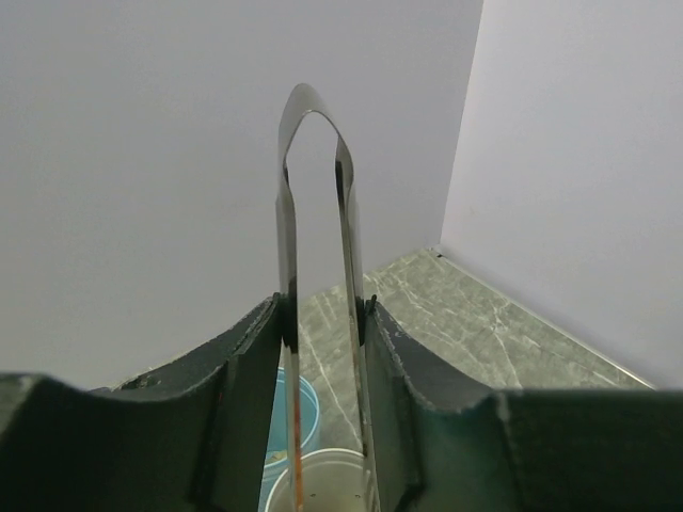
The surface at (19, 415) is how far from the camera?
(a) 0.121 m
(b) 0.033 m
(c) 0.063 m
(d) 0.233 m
(b)

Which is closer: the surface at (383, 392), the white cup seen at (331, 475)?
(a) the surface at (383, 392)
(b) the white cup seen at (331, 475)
(a)

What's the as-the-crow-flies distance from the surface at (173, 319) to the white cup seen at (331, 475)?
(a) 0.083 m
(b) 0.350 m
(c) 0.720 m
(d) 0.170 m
(b)

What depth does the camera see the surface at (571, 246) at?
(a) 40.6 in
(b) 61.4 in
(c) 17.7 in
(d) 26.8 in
(d)

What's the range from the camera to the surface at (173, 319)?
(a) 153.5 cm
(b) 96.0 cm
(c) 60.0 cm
(c)

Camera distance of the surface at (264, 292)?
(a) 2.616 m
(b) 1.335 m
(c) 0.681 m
(c)

